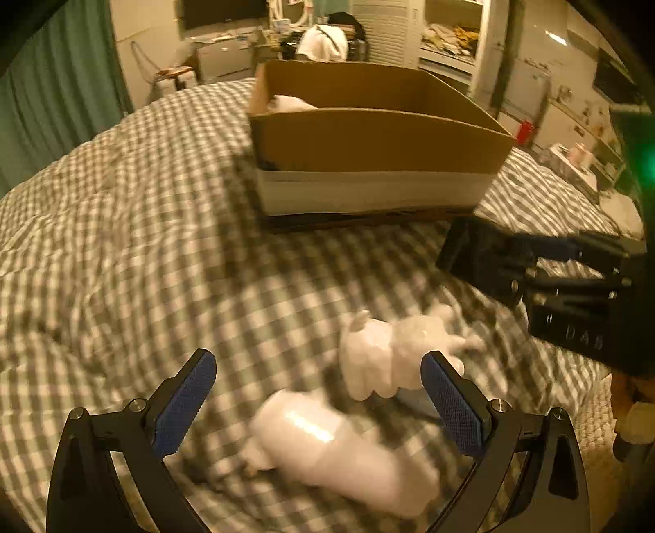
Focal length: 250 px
Input: The grey-and-white checked bedspread at (122, 245) vs the box at (368, 139): is the first one nearer the camera? Answer yes or no.
Output: no
Input: The spot at pixel (168, 317) vs the spot at pixel (356, 369): is the first one nearer the camera? Answer yes or no.
Output: no
Input: The spot at pixel (432, 111) vs the spot at pixel (126, 345): is the first one nearer the camera? Answer yes or no.
Output: no
Input: The spot at pixel (218, 103) vs the spot at pixel (172, 419): is the first one nearer the camera? Answer yes or no.
Output: no
Input: What depth does the camera see the spot at pixel (236, 222) at?
Output: It's roughly 20.0 centimetres from the lens.
Input: How far do you reckon the box at (368, 139) is from the grey-and-white checked bedspread at (122, 245)?
Output: approx 23.4 centimetres
Input: Can you measure the spot at pixel (168, 317) to the spot at pixel (126, 345)?
Output: Close to 5.0 centimetres.
